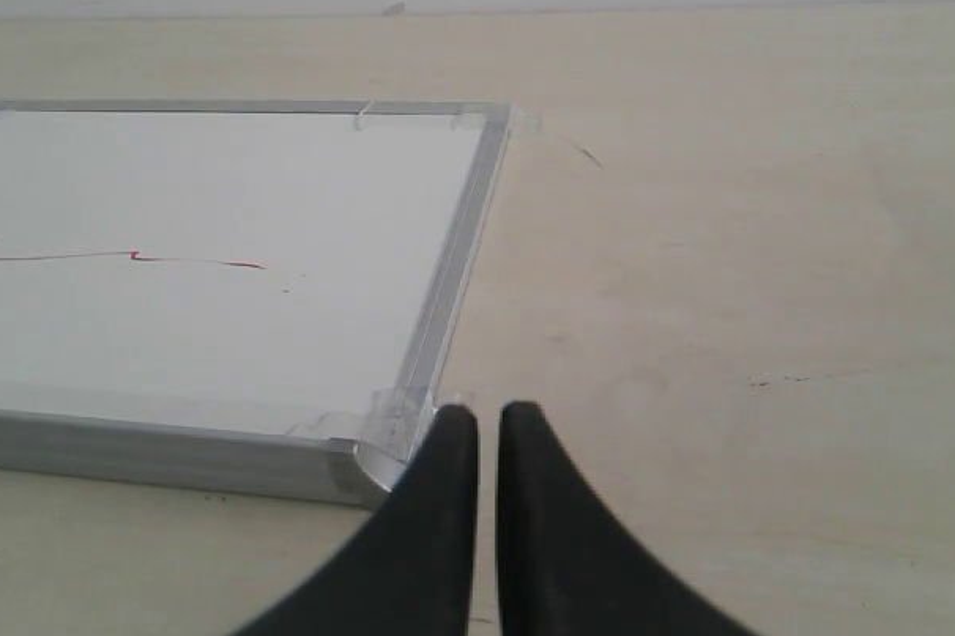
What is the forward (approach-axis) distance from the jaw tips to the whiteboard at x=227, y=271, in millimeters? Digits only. 294
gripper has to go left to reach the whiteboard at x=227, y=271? Yes
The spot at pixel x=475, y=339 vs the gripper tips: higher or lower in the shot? Higher
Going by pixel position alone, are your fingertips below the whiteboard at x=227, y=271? Yes
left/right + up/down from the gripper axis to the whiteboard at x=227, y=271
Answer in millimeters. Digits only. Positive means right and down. -141, 86
